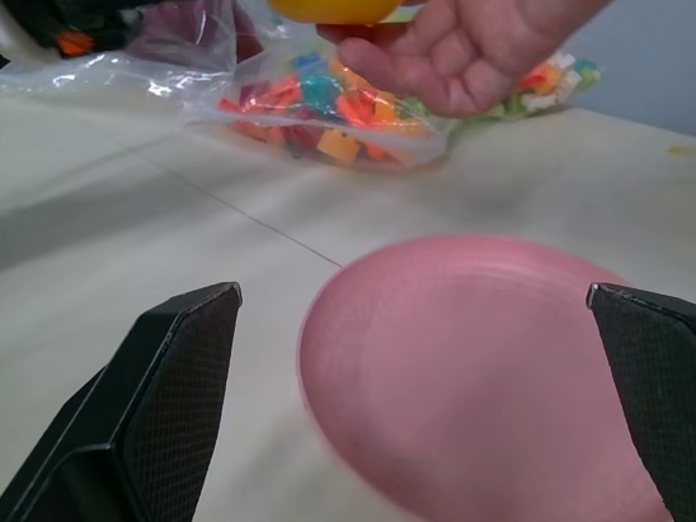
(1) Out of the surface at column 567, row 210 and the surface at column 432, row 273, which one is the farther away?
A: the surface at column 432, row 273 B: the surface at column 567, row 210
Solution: B
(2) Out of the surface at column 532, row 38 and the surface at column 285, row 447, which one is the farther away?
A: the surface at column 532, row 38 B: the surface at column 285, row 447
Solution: B
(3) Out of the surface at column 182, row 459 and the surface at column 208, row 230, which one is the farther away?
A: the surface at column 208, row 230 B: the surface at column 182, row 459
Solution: A
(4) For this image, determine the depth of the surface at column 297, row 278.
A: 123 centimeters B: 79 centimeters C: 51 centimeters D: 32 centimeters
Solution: D
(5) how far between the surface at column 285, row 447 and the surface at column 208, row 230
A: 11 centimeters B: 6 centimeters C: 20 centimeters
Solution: C
